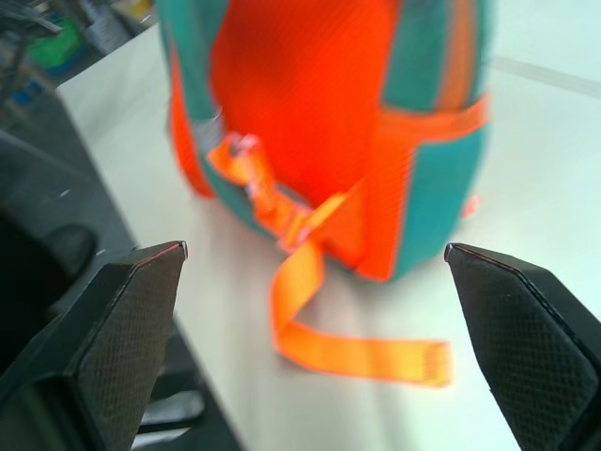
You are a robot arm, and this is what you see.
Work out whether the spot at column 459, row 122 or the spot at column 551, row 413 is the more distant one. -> The spot at column 459, row 122
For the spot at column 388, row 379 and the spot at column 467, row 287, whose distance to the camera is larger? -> The spot at column 388, row 379
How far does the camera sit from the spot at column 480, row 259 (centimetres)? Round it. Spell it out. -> Nine centimetres
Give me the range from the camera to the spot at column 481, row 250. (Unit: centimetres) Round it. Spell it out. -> Nine centimetres
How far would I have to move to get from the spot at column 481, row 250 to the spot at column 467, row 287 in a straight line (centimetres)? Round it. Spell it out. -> One centimetre
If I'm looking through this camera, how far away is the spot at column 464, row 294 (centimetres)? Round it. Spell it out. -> Ten centimetres
